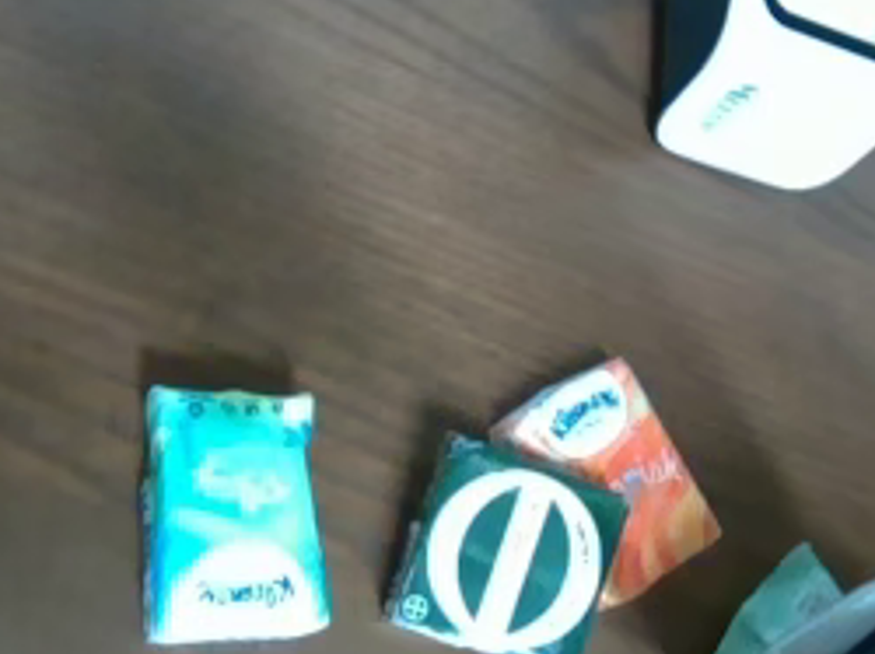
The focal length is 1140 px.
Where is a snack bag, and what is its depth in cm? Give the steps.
Location: (586, 421)
Opposite edges: (553, 389), (669, 568)
Apparent size = sqrt((669 - 553)**2 + (568 - 389)**2) = 213 px
Physical size ~ 7.3 cm
Distance from the camera = focal length * physical size / apparent size = 1140 * 7.3 / 213 = 39.1 cm
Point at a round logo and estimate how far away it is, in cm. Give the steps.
Location: (547, 505)
Opposite edges: (514, 470), (514, 648)
Apparent size = 648 - 470 = 178 px
Physical size ~ 5.6 cm
Distance from the camera = focal length * physical size / apparent size = 1140 * 5.6 / 178 = 35.9 cm
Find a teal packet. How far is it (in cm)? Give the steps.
Location: (236, 554)
Opposite edges: (236, 393), (236, 638)
Apparent size = 638 - 393 = 245 px
Physical size ~ 7.2 cm
Distance from the camera = focal length * physical size / apparent size = 1140 * 7.2 / 245 = 33.5 cm
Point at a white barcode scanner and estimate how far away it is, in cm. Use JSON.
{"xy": [796, 8], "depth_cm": 41.5}
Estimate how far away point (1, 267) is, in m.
0.359
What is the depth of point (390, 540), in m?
0.385
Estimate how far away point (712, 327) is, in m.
0.453
